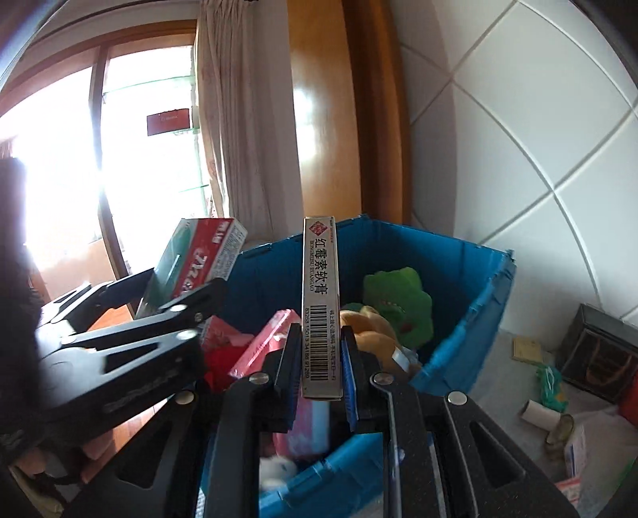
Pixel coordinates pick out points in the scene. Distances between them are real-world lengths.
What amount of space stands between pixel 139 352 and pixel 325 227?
0.362 feet

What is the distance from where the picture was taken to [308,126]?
2.507 feet

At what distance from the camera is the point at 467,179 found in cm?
56.7

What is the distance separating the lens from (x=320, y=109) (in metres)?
0.69

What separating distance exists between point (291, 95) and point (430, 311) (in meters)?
1.19

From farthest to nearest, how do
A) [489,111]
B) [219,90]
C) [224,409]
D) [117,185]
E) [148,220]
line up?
[148,220], [117,185], [219,90], [489,111], [224,409]

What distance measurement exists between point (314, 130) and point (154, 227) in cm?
120.0

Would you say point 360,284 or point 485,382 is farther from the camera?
point 360,284

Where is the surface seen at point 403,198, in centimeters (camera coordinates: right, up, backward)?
(24.5, 20.5, -66.0)

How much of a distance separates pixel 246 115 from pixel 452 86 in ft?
3.71

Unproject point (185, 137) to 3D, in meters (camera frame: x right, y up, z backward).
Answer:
(-0.857, 0.849, -1.242)

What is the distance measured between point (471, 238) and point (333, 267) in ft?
2.20

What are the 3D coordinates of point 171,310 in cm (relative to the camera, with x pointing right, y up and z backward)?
(-7.2, -2.0, -10.3)

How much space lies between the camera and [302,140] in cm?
81.9

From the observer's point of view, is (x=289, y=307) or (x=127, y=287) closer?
(x=127, y=287)

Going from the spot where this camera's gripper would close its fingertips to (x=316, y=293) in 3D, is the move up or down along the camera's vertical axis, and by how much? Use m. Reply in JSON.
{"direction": "up", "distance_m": 0.025}

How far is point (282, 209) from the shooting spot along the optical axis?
141.4 centimetres

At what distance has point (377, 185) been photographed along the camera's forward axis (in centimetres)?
70.4

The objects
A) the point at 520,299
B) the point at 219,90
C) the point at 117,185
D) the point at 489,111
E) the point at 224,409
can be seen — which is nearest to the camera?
the point at 224,409

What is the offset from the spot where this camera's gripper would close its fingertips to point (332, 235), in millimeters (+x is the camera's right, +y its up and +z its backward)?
(6, 55, -3)

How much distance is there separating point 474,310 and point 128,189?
168.0cm

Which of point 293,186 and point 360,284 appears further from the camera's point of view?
point 293,186

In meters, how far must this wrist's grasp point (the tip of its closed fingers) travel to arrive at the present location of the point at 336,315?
0.02

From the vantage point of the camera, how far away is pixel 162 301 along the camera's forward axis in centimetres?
13.9

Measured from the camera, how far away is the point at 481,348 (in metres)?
0.21

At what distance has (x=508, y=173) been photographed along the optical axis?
463mm

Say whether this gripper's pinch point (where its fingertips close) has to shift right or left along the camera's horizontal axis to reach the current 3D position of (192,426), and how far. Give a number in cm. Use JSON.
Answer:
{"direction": "left", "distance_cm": 3.8}
